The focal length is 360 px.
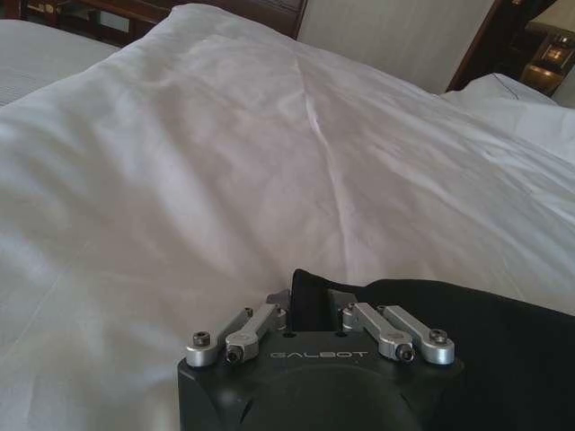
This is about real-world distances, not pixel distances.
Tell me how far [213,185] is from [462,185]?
336mm

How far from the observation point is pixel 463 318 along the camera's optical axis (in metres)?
0.233

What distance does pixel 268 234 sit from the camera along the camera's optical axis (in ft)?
0.806

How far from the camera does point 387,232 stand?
11.56 inches

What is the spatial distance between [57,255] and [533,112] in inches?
47.54

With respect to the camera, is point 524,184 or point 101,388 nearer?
point 101,388

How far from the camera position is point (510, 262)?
34.1cm

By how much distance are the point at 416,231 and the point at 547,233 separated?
0.224m

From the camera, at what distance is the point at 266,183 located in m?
0.291

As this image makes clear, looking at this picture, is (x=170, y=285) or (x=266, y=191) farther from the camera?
(x=266, y=191)

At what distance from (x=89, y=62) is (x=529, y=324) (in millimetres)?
1106

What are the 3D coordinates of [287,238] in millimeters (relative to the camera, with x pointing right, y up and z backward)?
(-1, -13, -247)

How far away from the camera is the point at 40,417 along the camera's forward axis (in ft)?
0.373

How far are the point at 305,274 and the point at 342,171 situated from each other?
0.532 ft

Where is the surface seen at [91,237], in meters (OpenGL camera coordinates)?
(-0.108, -0.009, -0.191)

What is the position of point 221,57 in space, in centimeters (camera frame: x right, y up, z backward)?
(-12.5, 29.8, -64.5)

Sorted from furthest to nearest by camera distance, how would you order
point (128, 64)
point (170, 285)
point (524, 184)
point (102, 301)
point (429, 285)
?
point (524, 184)
point (128, 64)
point (429, 285)
point (170, 285)
point (102, 301)

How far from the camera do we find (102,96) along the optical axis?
338mm

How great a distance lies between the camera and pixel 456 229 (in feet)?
1.167

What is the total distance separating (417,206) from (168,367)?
0.298 metres

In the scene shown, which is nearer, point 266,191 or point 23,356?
point 23,356

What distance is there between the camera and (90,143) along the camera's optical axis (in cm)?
27.0

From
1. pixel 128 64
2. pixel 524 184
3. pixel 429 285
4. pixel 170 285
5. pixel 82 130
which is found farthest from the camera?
pixel 524 184
